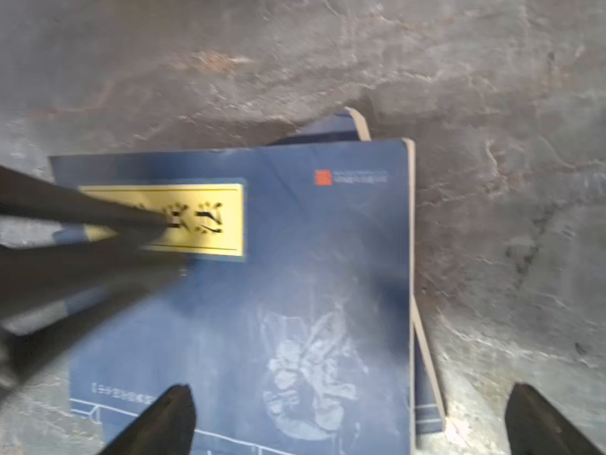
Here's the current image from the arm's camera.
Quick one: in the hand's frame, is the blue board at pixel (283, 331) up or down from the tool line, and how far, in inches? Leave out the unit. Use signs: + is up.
-1.2
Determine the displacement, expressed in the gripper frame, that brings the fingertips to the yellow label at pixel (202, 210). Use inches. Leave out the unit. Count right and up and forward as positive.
-2.5, 0.3, 3.3
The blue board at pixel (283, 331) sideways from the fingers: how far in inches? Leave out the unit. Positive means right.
-1.0
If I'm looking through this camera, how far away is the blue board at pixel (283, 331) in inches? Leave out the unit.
6.1
